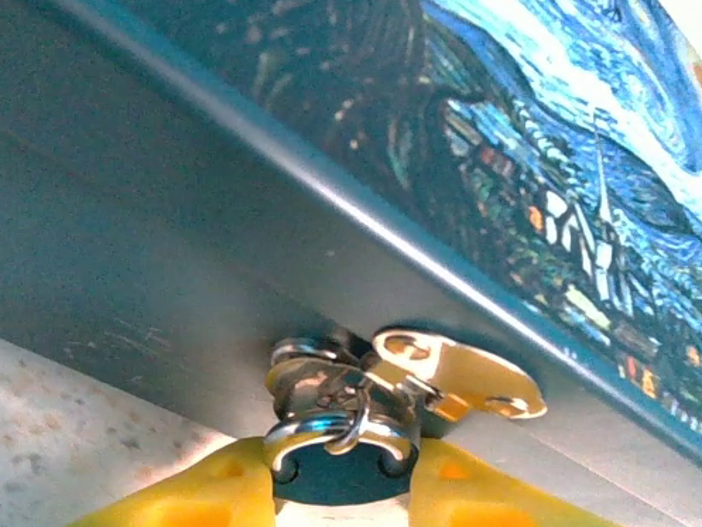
Who's closer to the camera, the spot at (653,120) or the brass hasp seen at (465,373)?
The brass hasp seen at (465,373).

How far off is the Starry-Night box seen at (476,119) from whoever took this picture? (Unit: cm)
6.5 cm.

how far away is the padlock seen at (335,441) from the Starry-Night box seen at (476,119)
(Unit: cm)
4.5 cm.

please estimate depth for the padlock seen at (335,441)
(Unit: cm)
7.3 cm.

From where the camera sits, does the spot at (89,125) lie nearer than the spot at (665,267)?
Yep.

